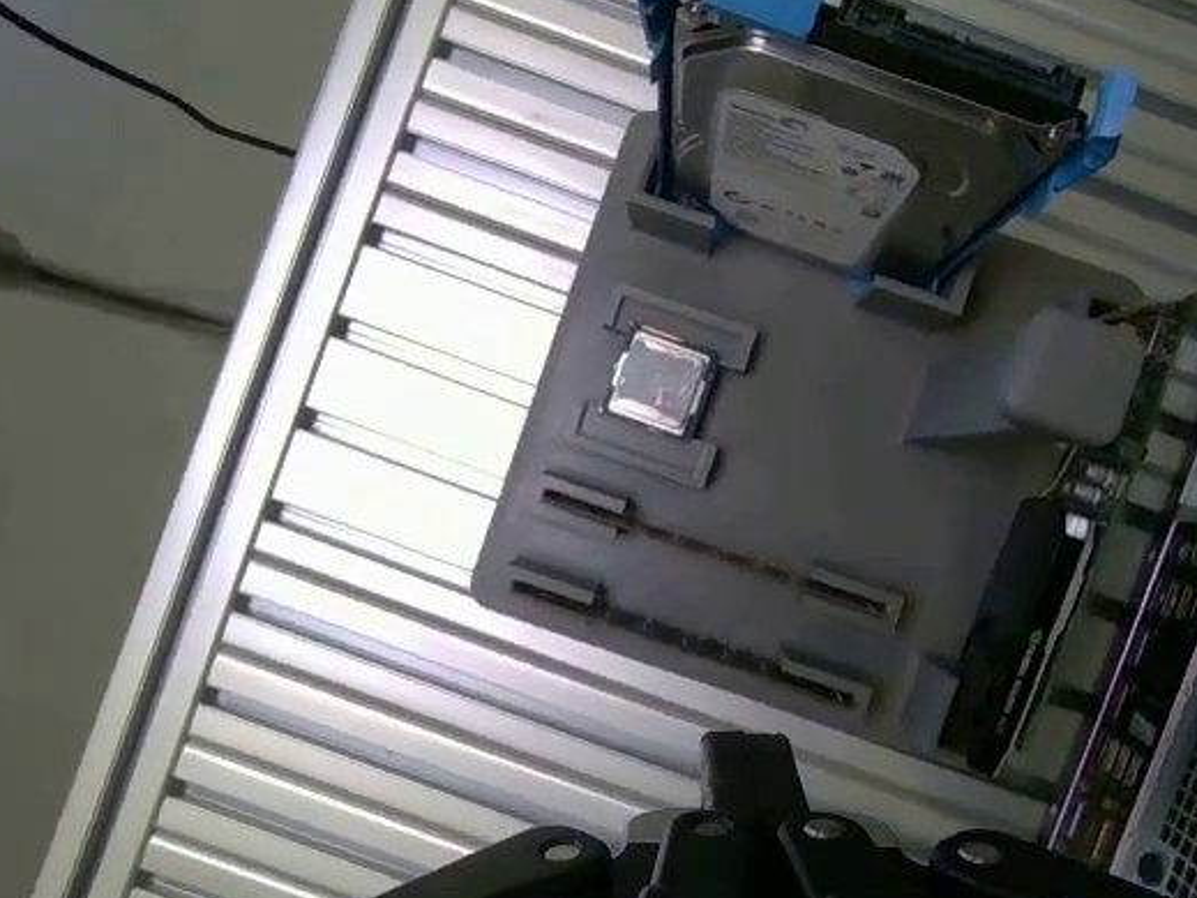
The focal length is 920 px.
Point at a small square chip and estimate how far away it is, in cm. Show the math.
Pixel: (663, 377)
Opposite edges: (617, 366), (704, 398)
Apparent size = √((704 − 617)² + (398 − 366)²) = 93 px
True size ≈ 3.5 cm
Distance from the camera = focal length × true size ÷ apparent size = 920 × 3.5 ÷ 93 = 34.6 cm
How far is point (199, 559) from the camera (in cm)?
37.0
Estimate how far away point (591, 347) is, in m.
0.355
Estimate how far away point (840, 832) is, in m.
0.112
